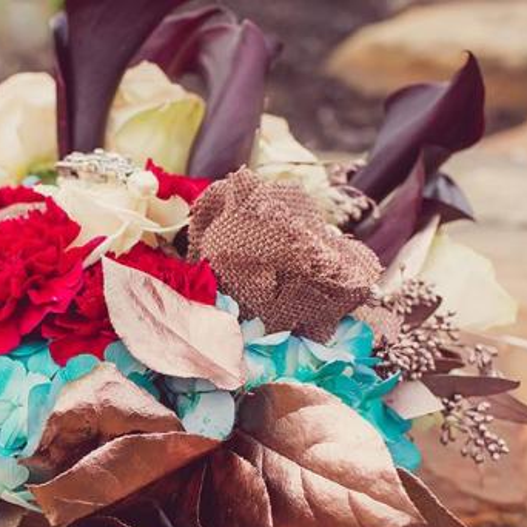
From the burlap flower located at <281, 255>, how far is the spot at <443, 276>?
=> about 5.2 inches
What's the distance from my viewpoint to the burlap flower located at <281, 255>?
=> about 30.3 inches
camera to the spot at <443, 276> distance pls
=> about 34.2 inches
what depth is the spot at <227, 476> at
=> about 29.2 inches
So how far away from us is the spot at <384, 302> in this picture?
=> about 32.7 inches
